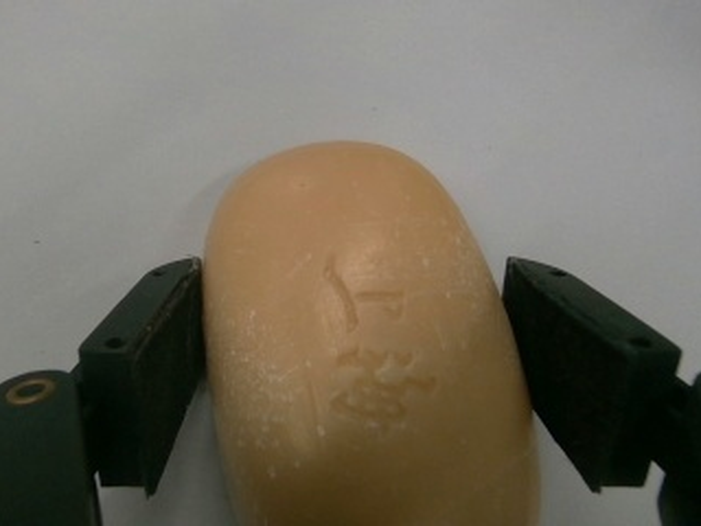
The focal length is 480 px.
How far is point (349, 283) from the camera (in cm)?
7.1
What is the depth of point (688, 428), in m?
0.059
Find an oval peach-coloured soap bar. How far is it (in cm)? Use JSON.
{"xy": [369, 380], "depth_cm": 6.6}
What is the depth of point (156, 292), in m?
0.078
